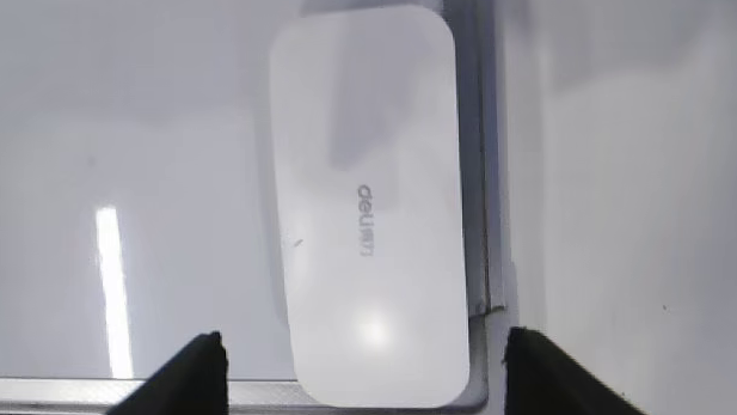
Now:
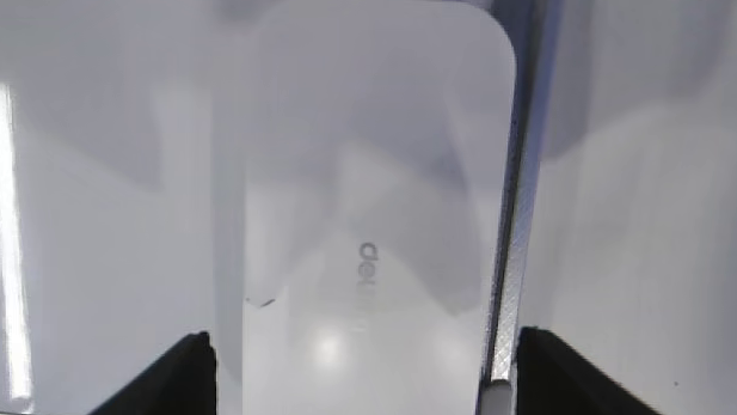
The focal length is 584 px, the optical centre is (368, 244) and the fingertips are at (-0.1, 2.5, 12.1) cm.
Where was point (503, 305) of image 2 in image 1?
[489, 242]
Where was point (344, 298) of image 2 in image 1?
[352, 232]
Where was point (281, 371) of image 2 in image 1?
[314, 297]
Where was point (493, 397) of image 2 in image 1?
[495, 321]
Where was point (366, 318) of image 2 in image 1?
[371, 247]
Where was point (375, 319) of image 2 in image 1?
[378, 248]
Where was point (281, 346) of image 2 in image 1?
[312, 277]
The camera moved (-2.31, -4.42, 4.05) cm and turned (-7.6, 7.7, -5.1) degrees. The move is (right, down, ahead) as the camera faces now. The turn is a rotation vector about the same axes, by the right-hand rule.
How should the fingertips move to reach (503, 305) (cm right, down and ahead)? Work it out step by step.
Match in image 1: (489, 242)
Lens distortion: small
Corrected for the turn = (489, 242) rotated by (7.6, -7.7, 5.1) degrees = (413, 172)
Disparity in y = 172 - 305 = -133 px
Pixels from centre = 172 - 244 = -72 px
Depth = (focal length * move down - pixels from centre * move ahead) / disparity = (584 * (-4.42) - (-72) * 4.05) / (-133) = (-2581.28 - (-291.6)) / (-133) = -2289.68 / (-133) = 17.2 cm
Right of the camera = (x - centre x) * depth / focal length = (503 - 368) * 17.2 / 584 = 4.0 cm
Down from the camera = (y - centre y) * depth / focal length = (305 - 244) * 17.2 / 584 = 1.8 cm
Offset = (right, down, depth) - fingertips = (4.0, 1.8, 17.2) - (-0.1, 2.5, 12.1) = (4.1, -0.7, 5.1) cm
Between the fingers? no
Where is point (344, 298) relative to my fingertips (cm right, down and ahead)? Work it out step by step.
Match in image 1: (352, 232)
Lens distortion: small
Corrected for the turn = (352, 232) rotated by (7.6, -7.7, 5.1) degrees = (277, 148)
Disparity in y = 148 - 298 = -150 px
Pixels from centre = 148 - 244 = -96 px
Depth = (focal length * move down - pixels from centre * move ahead) / disparity = (584 * (-4.42) - (-96) * 4.05) / (-150) = (-2581.28 - (-388.8)) / (-150) = -2192.48 / (-150) = 14.6 cm
Right of the camera = (x - centre x) * depth / focal length = (344 - 368) * 14.6 / 584 = -0.6 cm
Down from the camera = (y - centre y) * depth / focal length = (298 - 244) * 14.6 / 584 = 1.3 cm
Offset = (right, down, depth) - fingertips = (-0.6, 1.3, 14.6) - (-0.1, 2.5, 12.1) = (-0.5, -1.2, 2.5) cm
Between the fingers? no
